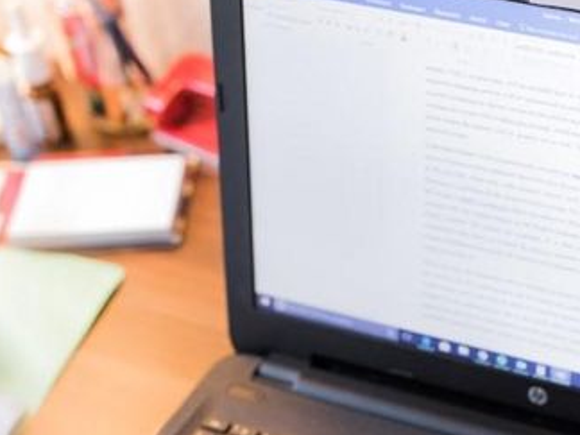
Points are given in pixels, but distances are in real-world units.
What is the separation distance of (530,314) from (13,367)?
405mm

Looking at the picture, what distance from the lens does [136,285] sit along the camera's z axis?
43.3 inches

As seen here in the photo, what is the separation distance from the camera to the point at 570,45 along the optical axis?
78 cm

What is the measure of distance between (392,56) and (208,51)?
1.65ft

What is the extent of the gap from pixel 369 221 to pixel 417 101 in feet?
0.31

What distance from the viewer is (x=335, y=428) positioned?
919 mm

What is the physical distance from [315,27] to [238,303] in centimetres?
22

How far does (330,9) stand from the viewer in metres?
0.84

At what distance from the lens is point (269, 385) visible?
958 mm

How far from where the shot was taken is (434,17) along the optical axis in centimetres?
80

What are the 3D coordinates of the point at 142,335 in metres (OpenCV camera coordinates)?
(-0.11, 0.09, 1.05)

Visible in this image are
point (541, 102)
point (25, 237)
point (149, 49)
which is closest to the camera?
point (541, 102)

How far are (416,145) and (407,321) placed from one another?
0.13 m

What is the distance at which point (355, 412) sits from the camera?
93cm

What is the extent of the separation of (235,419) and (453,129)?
0.26 meters

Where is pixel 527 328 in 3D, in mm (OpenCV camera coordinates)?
(152, 71, 859)

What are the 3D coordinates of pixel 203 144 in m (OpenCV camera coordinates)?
(-0.08, -0.06, 1.21)

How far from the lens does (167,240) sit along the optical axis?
1138mm

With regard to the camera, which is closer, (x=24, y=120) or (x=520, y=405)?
(x=520, y=405)

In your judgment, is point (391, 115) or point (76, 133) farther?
point (76, 133)

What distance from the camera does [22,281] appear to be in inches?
43.8

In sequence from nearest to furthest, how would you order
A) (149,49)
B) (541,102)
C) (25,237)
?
(541,102)
(25,237)
(149,49)

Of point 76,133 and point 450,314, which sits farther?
point 76,133
